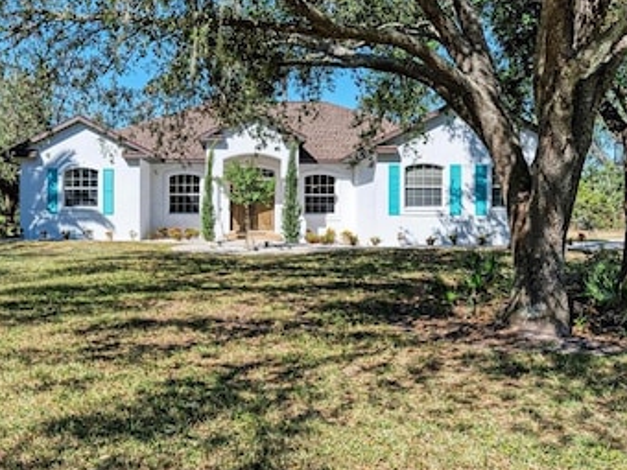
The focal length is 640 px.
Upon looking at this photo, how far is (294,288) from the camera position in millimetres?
11447

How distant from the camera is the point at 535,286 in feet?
25.8

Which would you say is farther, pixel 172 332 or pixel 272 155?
pixel 272 155

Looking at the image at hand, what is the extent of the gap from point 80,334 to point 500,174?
18.0 feet

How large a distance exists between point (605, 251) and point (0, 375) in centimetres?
1637

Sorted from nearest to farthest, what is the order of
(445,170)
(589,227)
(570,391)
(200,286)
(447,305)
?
1. (570,391)
2. (447,305)
3. (200,286)
4. (445,170)
5. (589,227)

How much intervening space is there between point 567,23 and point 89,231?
59.1 ft

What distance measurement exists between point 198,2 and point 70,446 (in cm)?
436

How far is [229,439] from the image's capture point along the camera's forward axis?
427 centimetres

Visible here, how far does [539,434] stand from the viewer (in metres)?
4.64

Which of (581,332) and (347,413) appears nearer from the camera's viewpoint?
(347,413)

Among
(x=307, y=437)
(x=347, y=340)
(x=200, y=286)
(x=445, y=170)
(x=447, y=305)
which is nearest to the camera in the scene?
(x=307, y=437)

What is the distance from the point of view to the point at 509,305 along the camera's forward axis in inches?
324

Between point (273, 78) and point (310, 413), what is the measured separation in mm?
5923

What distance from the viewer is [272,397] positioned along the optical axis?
5219 mm

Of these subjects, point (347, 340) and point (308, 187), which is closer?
point (347, 340)

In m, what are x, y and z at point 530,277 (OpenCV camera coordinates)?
(2.50, 0.49, 7.88)

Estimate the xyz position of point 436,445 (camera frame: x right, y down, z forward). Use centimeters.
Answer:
(78, 136, 434)

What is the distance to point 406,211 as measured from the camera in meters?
21.2

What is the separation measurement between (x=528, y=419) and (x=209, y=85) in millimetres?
6180

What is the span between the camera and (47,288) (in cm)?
1098

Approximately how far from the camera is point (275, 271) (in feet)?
45.6

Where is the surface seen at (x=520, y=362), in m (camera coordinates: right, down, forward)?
(1.98, 1.23, 6.55)
